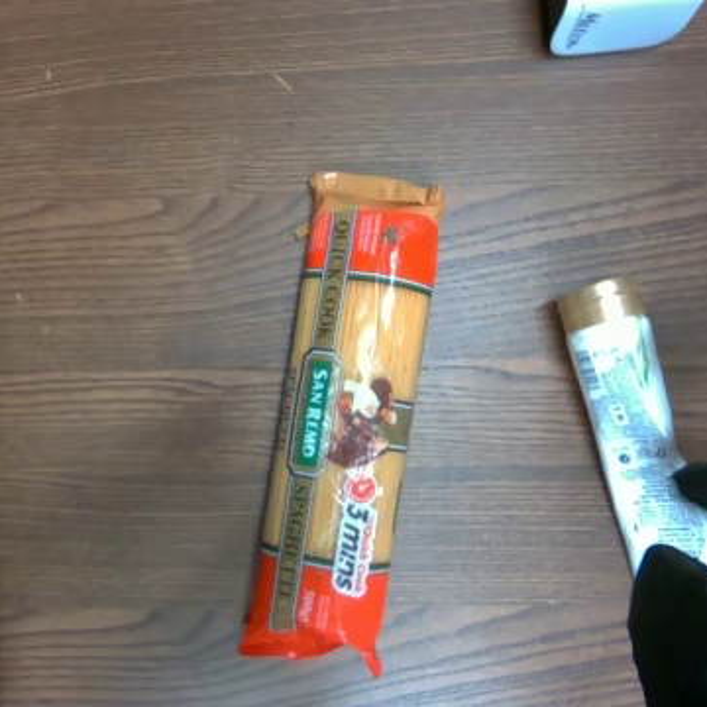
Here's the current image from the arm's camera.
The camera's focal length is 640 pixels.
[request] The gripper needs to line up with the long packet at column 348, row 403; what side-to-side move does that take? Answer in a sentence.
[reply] In the left-right direction, the long packet at column 348, row 403 is displaced from the claw by 1.6 in to the right.
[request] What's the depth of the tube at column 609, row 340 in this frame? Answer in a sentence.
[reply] The camera is separated from the tube at column 609, row 340 by 15.2 in.
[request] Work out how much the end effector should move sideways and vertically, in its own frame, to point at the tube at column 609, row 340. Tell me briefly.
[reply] It's 7.9 in to the right and 3.5 in down.
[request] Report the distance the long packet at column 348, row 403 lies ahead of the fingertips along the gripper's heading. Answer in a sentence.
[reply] Measured along the approach axis, the fingertips are short of the long packet at column 348, row 403 by 10.9 in.
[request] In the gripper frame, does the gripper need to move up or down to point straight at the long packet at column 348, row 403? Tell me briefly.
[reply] It's down.
